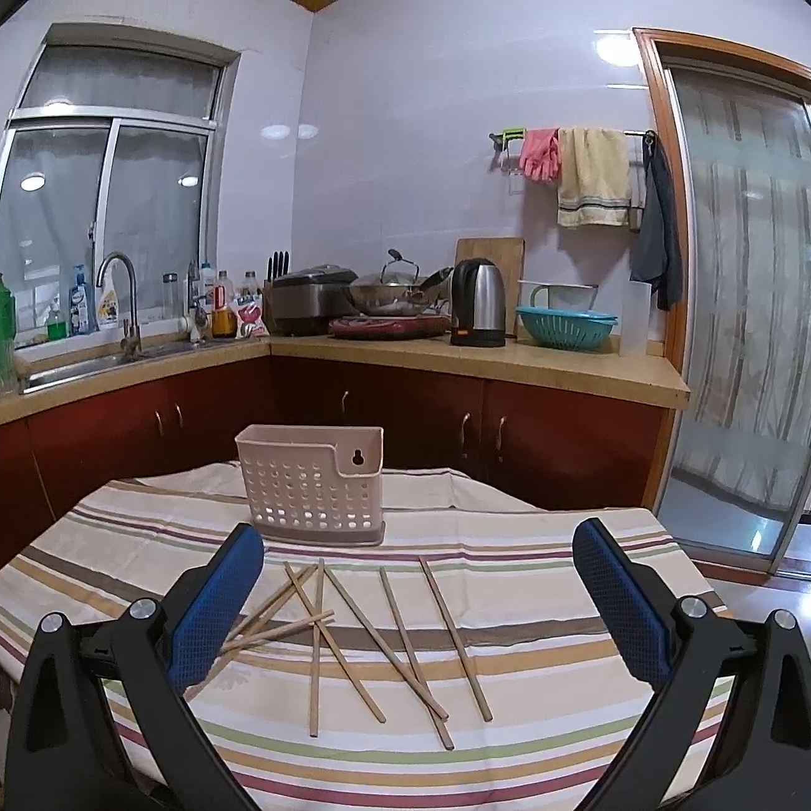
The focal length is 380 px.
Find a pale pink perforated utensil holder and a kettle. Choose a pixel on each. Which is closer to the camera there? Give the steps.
Pale pink perforated utensil holder: at (311, 480), depth ≈ 45.0 cm
Kettle: at (477, 282), depth ≈ 90.6 cm
Compare the depths: 45.0 < 90.6
Closer to the camera: pale pink perforated utensil holder
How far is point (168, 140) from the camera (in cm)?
117.3
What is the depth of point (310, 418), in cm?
113.3
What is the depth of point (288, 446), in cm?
43.7
